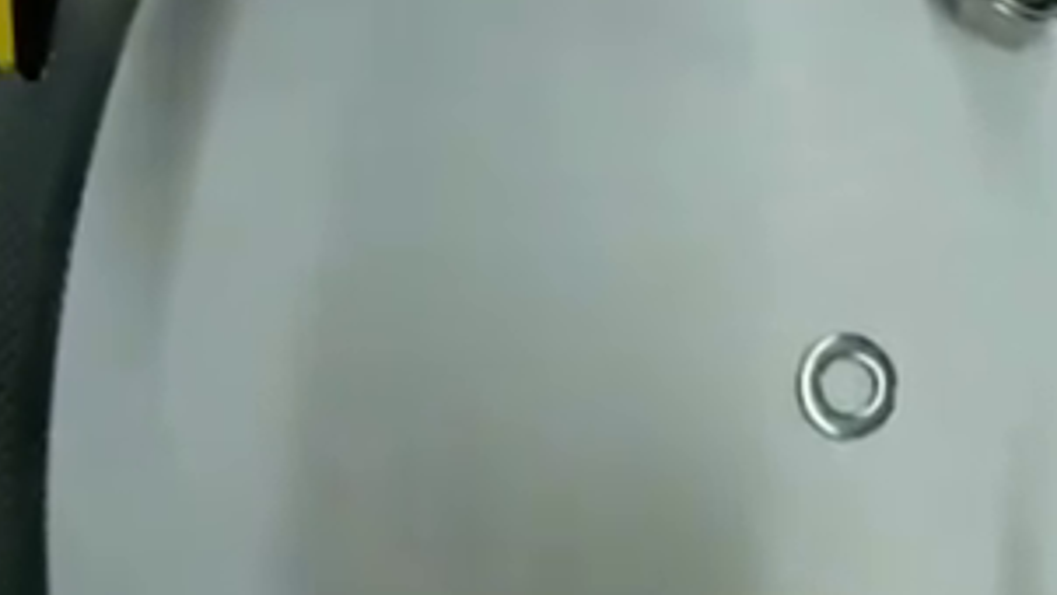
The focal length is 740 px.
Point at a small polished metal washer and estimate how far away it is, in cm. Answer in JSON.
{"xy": [834, 355], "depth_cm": 13.1}
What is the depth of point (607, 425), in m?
0.13
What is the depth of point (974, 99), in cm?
14.4
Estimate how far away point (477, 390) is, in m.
0.13
